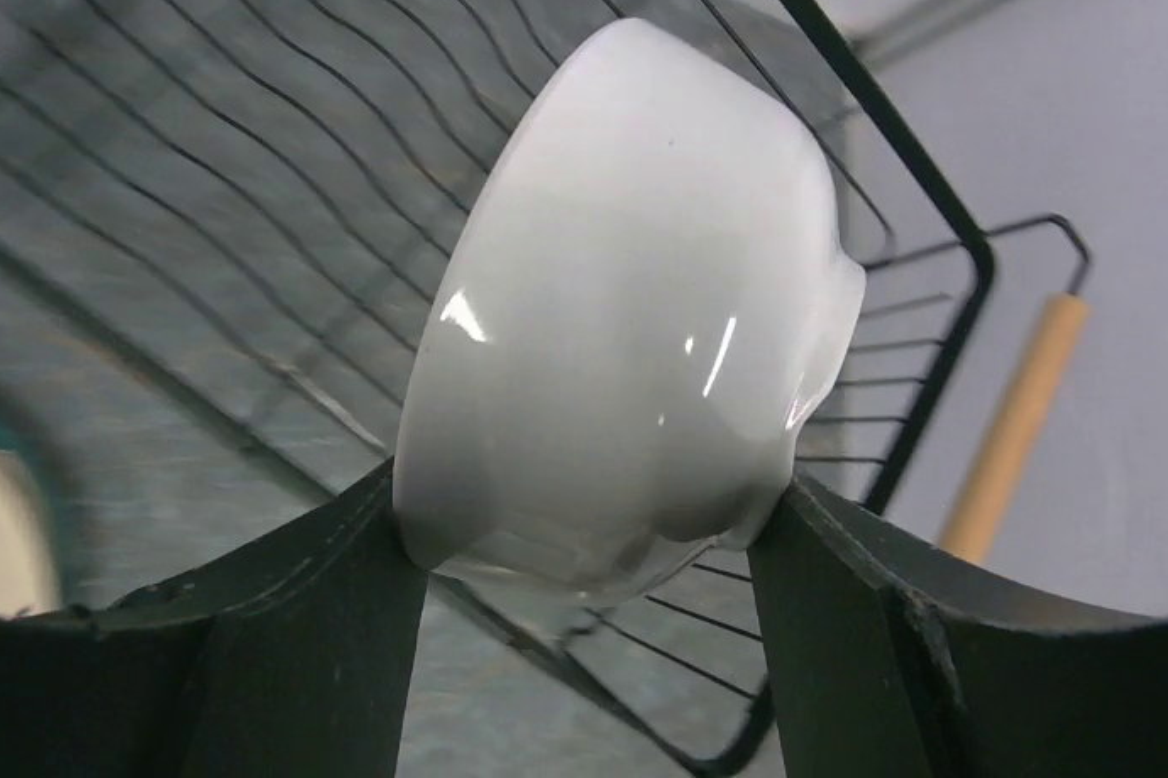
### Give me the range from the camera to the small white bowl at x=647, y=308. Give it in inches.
around 4.1 in

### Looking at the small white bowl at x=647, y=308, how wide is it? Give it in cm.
around 5.9 cm

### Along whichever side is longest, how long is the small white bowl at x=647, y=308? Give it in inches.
around 3.5 in

